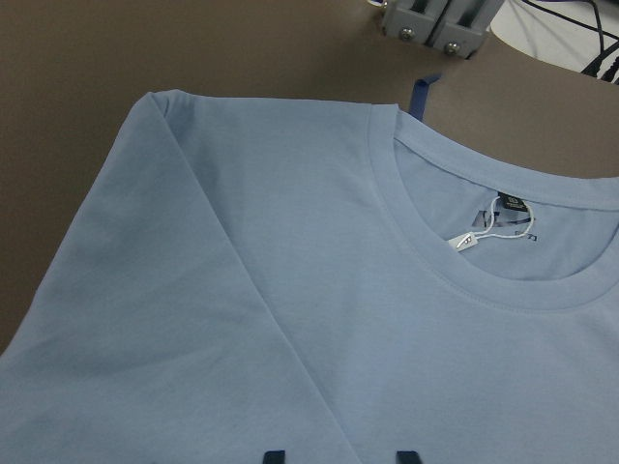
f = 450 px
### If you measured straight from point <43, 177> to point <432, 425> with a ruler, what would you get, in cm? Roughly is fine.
23 centimetres

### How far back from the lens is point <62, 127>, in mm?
246 millimetres

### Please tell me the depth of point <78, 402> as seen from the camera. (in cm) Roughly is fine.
20 centimetres

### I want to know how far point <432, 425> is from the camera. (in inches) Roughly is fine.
9 inches

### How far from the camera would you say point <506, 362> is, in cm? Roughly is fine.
24 centimetres

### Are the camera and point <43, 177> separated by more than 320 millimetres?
no

